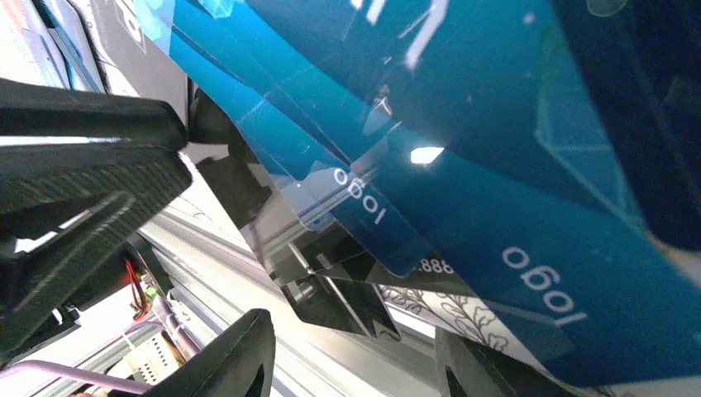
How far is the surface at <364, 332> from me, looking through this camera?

Somewhere near 9.0 centimeters.

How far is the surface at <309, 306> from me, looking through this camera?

Somewhere near 10.6 centimeters.

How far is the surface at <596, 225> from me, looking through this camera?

Somewhere near 3.8 centimeters.

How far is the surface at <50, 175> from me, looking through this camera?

Somewhere near 7.7 centimeters.

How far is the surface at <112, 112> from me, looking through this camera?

Somewhere near 9.4 centimeters.

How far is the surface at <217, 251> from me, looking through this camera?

Somewhere near 19.0 centimeters.

